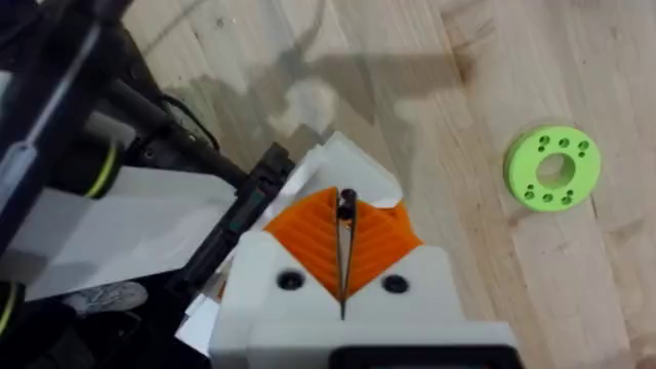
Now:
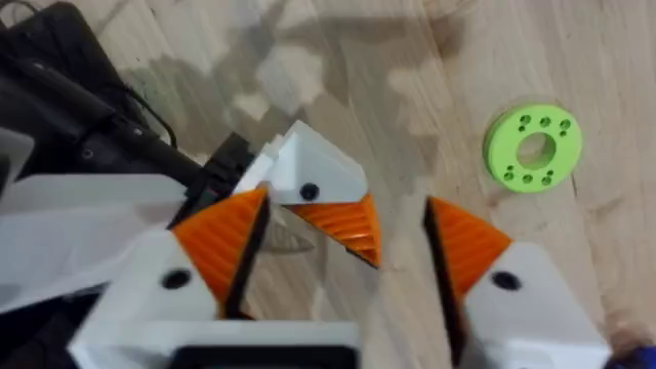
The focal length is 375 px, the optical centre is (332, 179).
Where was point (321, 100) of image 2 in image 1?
[348, 119]
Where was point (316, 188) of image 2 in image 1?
[354, 193]
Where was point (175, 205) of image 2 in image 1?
[227, 203]
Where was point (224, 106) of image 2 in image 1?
[257, 120]
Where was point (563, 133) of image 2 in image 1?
[582, 154]
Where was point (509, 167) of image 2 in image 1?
[530, 186]
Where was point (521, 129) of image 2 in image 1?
[540, 149]
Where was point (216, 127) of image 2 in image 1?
[248, 143]
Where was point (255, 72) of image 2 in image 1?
[287, 93]
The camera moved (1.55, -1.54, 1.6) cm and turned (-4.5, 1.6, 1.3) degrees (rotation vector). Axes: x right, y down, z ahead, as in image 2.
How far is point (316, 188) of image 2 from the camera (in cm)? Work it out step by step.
Match in image 1: (354, 193)
Lens distortion: small
With the camera's turn undone = (354, 193) rotated by (4.5, -1.6, -1.3) degrees = (343, 163)
Shift in x = 343 - 316 = 27 px
Pixels from centre = 343 - 332 = 11 px
Depth = (focal length * move right - pixels from centre * move ahead) / shift = (375 * 1.55 - 11 * 1.6) / 27 = (581.25 - 17.6) / 27 = 563.65 / 27 = 20.9 cm
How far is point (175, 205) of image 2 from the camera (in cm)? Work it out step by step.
Match in image 1: (227, 203)
Lens distortion: small
With the camera's turn undone = (227, 203) rotated by (4.5, -1.6, -1.3) degrees = (216, 176)
Shift in x = 216 - 175 = 41 px
Pixels from centre = 216 - 332 = -116 px
Depth = (focal length * move right - pixels from centre * move ahead) / shift = (375 * 1.55 - (-116) * 1.6) / 41 = (581.25 - (-185.6)) / 41 = 766.85 / 41 = 18.7 cm
